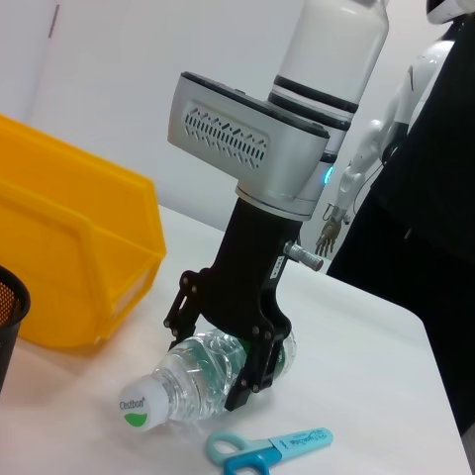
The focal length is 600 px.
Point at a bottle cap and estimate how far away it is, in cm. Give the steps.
Position in the image: (144, 406)
Edges: (122, 415), (167, 393)
Span in pixels = √((167 − 122)² + (415 − 393)²) = 50 px
Real span ≈ 3.2 cm
Depth = focal length × real span / span in pixels = 600 × 3.2 / 50 = 38.4 cm
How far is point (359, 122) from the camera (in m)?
2.481
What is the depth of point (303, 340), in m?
0.640
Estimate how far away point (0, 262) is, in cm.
43.7
